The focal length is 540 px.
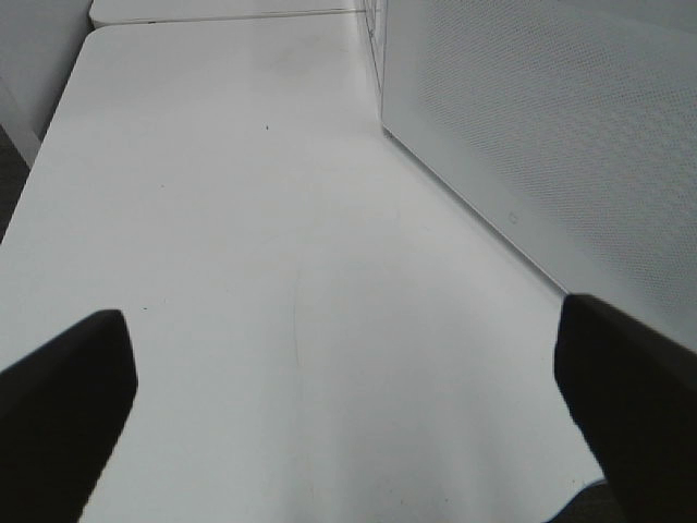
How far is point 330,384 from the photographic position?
1.202 feet

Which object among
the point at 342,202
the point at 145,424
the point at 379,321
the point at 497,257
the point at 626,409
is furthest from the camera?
the point at 342,202

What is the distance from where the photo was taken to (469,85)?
0.400 m

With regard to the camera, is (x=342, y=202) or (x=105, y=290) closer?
(x=105, y=290)

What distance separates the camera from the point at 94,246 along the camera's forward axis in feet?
1.485

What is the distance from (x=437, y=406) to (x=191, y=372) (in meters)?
0.169

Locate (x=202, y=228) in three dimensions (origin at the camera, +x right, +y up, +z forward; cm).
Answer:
(-12.5, 0.8, 46.4)

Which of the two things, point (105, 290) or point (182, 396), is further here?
point (105, 290)

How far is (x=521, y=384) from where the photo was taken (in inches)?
14.41

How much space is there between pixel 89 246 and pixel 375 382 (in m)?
0.266

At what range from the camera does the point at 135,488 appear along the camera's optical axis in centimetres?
32.4

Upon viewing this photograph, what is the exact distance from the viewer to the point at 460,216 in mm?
469

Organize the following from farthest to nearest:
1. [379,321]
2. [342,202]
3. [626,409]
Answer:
[342,202] > [379,321] > [626,409]

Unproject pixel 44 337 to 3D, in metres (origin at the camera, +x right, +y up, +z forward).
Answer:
(-0.220, -0.072, 0.395)

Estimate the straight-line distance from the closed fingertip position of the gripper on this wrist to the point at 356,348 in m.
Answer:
0.268

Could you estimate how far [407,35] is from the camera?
1.447 feet

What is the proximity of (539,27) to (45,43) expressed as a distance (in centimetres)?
53.6

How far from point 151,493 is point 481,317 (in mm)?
248

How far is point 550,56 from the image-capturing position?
1.066 ft

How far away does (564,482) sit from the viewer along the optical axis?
1.067 ft

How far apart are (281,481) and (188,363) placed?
0.106 m

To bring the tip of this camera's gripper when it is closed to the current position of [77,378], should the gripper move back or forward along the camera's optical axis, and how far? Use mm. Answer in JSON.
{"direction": "back", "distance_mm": 20}

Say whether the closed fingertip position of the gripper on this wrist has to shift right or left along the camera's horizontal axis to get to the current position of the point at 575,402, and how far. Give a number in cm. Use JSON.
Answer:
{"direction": "right", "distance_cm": 4.8}

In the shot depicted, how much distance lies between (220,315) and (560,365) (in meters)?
0.319

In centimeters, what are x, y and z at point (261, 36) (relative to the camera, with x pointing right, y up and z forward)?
(-10.6, 25.1, 67.3)

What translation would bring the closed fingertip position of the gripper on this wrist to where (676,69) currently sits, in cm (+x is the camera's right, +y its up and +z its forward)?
(16.0, 11.3, 14.1)
